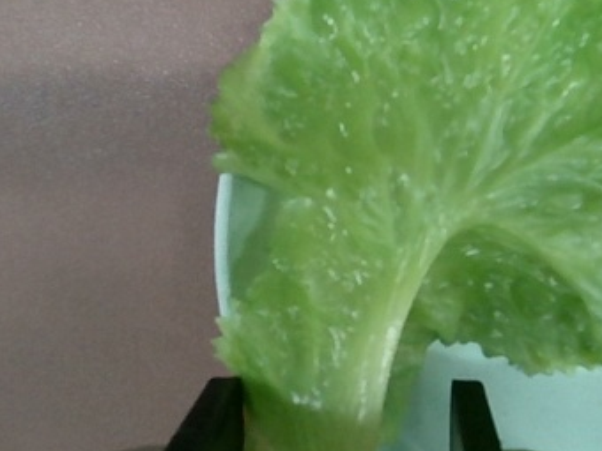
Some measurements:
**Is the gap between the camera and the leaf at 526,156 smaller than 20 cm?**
Yes

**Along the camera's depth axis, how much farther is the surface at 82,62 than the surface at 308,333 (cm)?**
4.7

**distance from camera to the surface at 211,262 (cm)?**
18.8

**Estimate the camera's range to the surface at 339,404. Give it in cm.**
13.7

